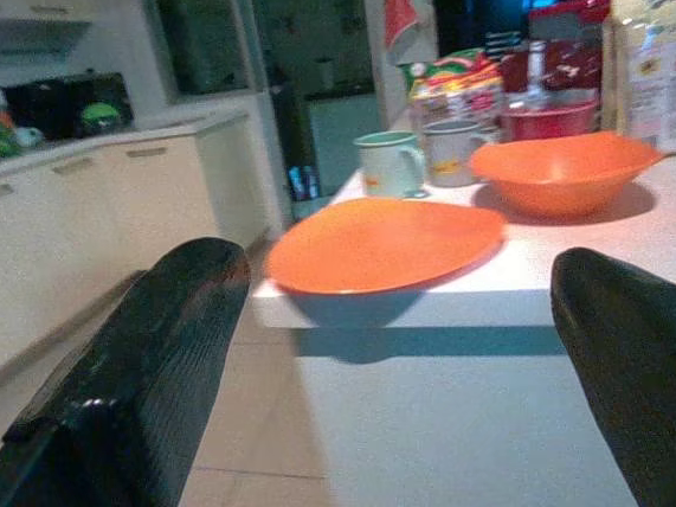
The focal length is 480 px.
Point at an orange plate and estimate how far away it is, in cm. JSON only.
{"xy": [381, 244], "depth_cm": 47.1}
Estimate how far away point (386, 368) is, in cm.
44.4
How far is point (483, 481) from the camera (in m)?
0.472
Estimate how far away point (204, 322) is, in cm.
7.8
